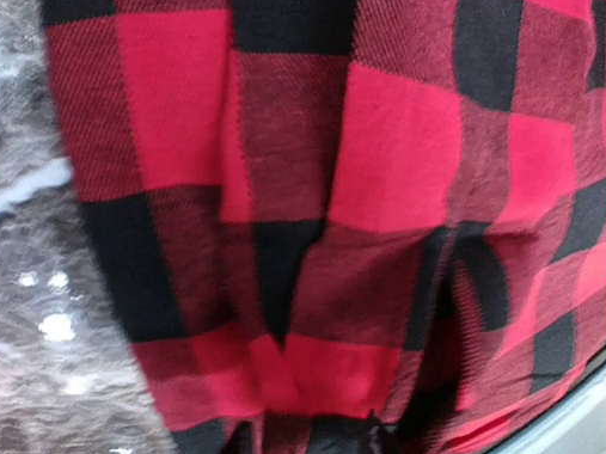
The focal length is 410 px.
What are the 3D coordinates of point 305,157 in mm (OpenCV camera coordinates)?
(1, -15, 90)

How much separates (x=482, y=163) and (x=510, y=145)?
0.056 ft

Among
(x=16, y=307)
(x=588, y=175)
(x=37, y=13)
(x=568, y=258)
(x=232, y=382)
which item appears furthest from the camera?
(x=568, y=258)

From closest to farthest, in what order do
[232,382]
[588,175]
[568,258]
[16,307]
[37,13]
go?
[37,13] → [16,307] → [232,382] → [588,175] → [568,258]

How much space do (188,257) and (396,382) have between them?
0.212 ft

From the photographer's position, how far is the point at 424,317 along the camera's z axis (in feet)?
0.35

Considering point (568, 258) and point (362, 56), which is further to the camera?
point (568, 258)

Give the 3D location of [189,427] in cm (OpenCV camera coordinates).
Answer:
(-3.8, 6.7, 12.2)

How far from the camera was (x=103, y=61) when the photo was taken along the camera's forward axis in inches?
2.82

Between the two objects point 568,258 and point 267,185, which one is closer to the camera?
point 267,185

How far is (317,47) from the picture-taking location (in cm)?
8.0

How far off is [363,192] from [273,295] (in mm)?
36

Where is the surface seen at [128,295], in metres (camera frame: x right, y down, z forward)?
(-0.044, 0.018, 0.097)

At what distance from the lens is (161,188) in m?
0.09

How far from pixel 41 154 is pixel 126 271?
35 mm

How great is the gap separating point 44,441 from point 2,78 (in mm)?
115

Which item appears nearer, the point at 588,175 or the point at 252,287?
the point at 252,287

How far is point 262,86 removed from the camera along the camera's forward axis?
0.270 feet

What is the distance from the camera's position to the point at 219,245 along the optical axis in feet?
0.33

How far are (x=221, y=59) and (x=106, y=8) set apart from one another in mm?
27

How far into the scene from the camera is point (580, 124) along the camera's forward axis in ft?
0.43

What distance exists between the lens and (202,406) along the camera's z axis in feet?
0.39

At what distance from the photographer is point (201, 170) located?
90 mm
